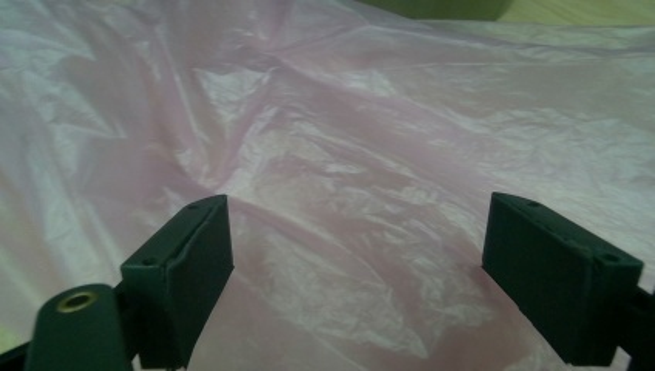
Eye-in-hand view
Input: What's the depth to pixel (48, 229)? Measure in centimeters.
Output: 12.9
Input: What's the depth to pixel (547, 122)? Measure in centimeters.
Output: 15.2
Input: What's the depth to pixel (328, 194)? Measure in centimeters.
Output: 13.3
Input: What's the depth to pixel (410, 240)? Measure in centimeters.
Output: 12.2
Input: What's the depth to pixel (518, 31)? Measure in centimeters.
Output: 18.9
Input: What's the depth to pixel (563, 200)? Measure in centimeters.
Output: 12.3
